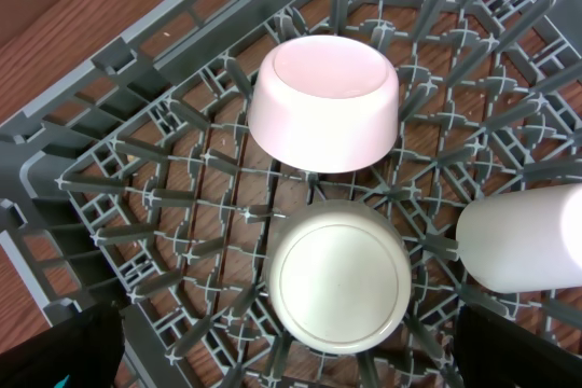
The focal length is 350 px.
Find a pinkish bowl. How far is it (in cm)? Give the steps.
Location: (323, 102)
Edges: (251, 104), (398, 104)
Apparent size = 398 - 251 = 147 px
True size ~ 10.0 cm
Depth = focal length * true size / apparent size = 350 * 10.0 / 147 = 23.8 cm
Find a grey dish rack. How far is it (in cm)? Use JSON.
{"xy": [44, 183], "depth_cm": 32.0}
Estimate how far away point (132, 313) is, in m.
0.321
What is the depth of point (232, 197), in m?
0.341
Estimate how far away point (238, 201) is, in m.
0.342
